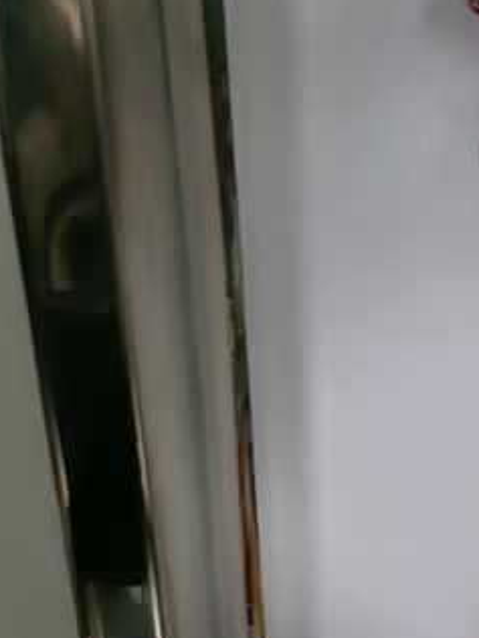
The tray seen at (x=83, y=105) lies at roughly 3.2 inches from the camera.
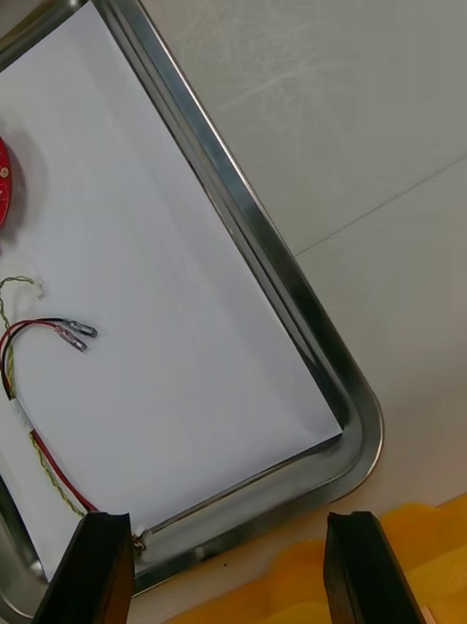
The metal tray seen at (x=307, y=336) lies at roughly 9.4 inches from the camera.
